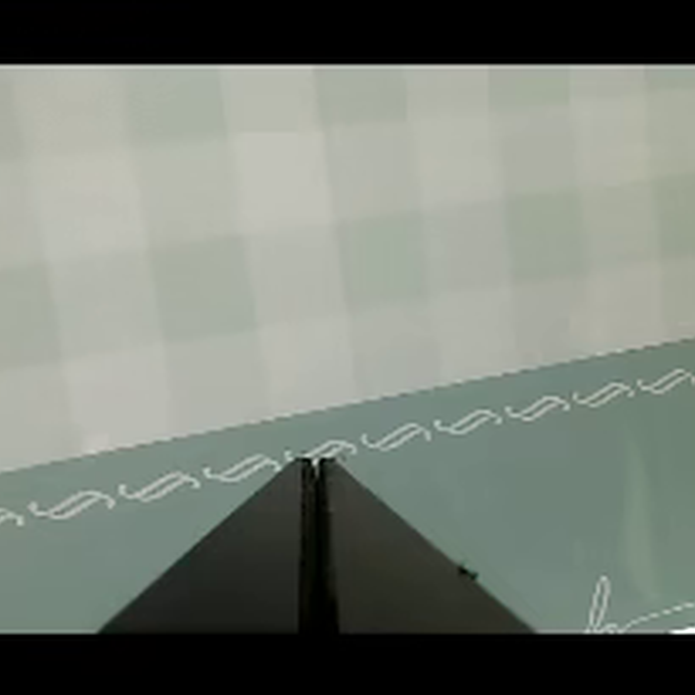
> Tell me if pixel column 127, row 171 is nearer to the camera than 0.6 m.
yes
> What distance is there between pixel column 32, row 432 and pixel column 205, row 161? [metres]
0.127
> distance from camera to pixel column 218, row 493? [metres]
0.336
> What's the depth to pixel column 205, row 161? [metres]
0.326
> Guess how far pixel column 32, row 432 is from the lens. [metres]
0.314
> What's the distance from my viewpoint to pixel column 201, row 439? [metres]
0.333
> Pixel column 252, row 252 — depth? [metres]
0.334
